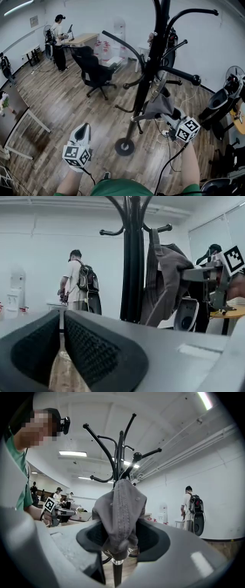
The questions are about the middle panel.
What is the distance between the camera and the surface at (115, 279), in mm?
3039 mm
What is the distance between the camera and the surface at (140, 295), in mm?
375 mm
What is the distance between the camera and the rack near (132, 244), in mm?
355 mm
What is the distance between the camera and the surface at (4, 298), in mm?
2125 mm
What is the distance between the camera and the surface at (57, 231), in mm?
2454 mm
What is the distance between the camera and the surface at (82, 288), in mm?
1780 mm
